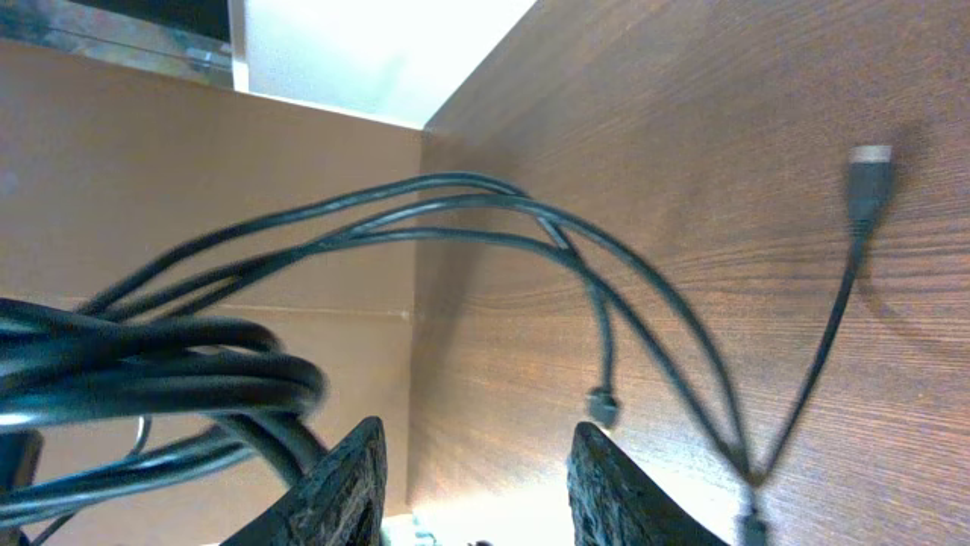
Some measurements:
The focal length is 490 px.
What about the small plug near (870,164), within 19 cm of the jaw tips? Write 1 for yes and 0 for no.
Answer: 0
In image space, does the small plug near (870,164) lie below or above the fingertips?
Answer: above
